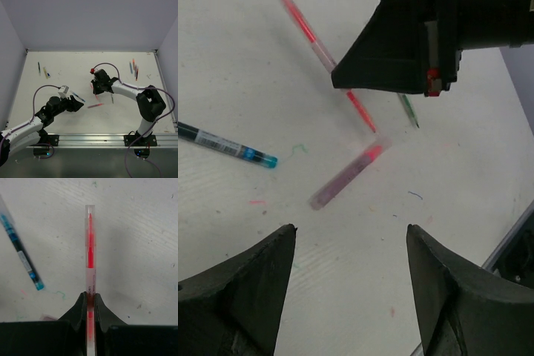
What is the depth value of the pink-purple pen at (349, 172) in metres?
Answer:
0.275 meters.
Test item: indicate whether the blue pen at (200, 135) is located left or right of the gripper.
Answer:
Left.
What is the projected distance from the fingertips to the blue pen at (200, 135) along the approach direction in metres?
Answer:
0.076 meters.
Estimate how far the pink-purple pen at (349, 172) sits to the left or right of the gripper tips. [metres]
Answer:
0.009 meters to the left.
